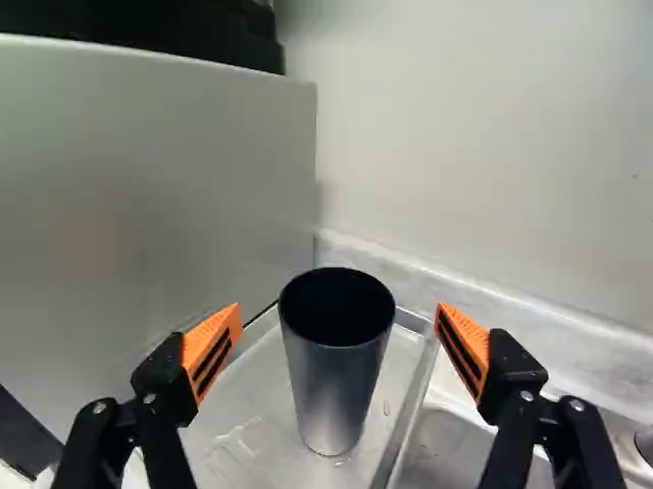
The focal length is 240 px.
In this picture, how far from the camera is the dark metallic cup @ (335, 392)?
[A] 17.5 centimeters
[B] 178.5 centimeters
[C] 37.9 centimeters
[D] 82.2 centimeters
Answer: A
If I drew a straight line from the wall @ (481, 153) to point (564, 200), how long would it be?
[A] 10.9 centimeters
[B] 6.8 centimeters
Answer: A
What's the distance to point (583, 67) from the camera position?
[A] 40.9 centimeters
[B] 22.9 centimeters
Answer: B
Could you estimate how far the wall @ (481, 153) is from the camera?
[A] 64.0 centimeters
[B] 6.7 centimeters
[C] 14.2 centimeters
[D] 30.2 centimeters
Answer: D
